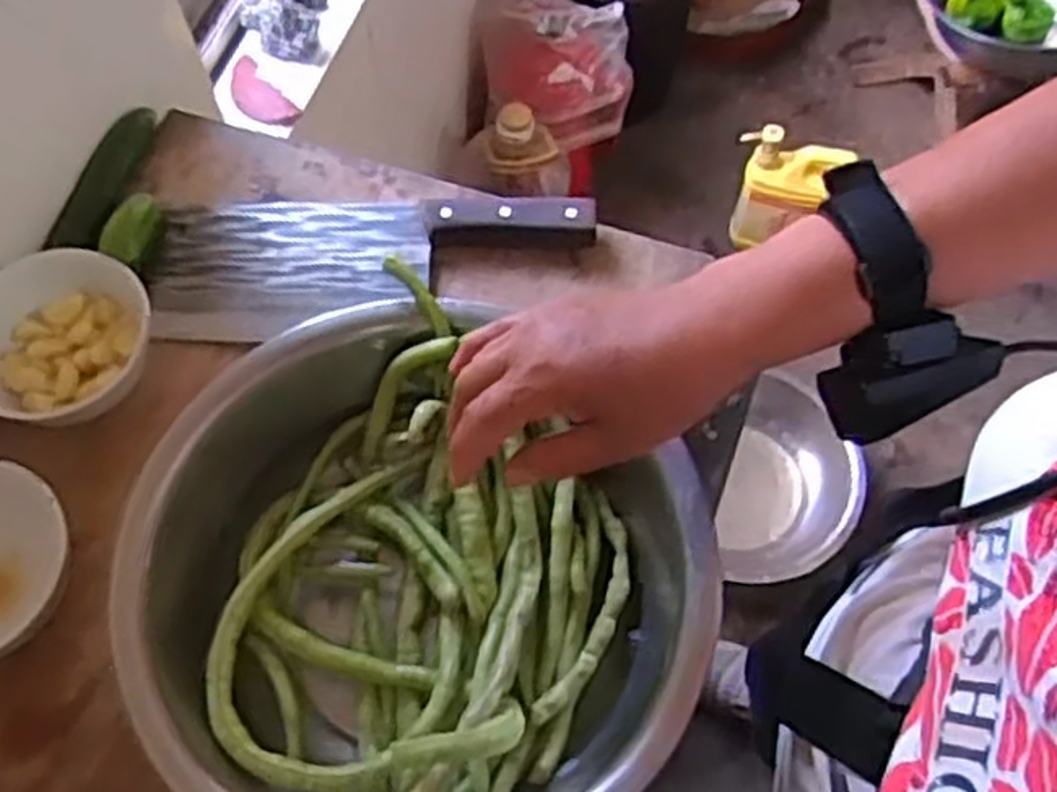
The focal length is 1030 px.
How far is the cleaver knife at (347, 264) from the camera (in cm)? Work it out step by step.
Edges: (147, 256), (597, 239)
Real size across the line of sight ≈ 28.9 cm
Apparent size = √((597 − 147)² + (256 − 239)²) = 450 px
Distance from the camera = focal length × real size / apparent size = 1030 × 28.9 / 450 = 66.1 cm
